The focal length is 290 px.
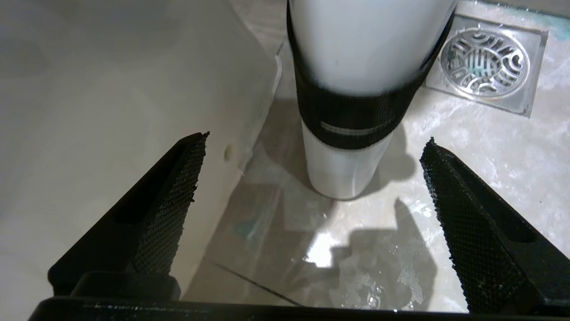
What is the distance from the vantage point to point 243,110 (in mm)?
271

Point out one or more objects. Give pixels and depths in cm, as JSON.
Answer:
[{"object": "steel floor drain", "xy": [485, 62], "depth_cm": 30.9}, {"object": "white cylindrical container", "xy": [343, 174], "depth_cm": 19.5}]

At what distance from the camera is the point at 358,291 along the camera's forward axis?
9.17 inches

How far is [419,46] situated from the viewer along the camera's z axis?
10.0 centimetres

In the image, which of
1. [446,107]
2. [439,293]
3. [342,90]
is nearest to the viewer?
[342,90]

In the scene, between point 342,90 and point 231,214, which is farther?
point 231,214

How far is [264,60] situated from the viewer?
0.300 meters

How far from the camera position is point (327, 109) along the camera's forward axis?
0.427 ft

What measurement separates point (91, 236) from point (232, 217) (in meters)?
0.199

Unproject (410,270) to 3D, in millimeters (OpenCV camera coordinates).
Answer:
(102, 91, 234)

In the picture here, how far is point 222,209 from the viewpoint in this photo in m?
0.269

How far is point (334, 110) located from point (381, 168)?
0.161 meters

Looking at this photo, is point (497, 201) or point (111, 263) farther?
point (497, 201)

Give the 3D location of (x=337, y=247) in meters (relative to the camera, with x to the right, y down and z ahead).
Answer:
(0.043, 0.075, 0.247)

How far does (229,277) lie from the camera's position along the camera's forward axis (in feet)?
0.814

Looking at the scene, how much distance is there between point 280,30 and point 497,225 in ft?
1.136

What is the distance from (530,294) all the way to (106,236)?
0.100 meters

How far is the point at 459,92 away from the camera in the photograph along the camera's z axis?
0.973ft
